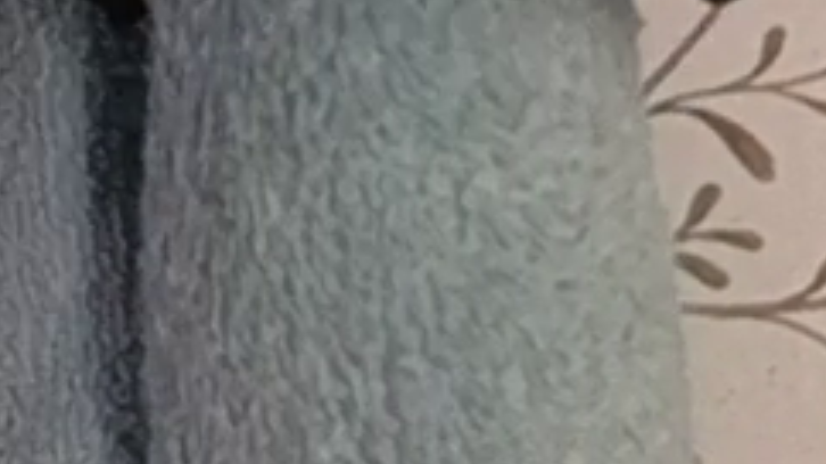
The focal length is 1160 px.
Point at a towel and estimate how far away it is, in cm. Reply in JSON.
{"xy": [424, 462], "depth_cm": 7.7}
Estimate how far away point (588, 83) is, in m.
0.084
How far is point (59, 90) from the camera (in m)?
0.117
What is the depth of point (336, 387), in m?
0.079
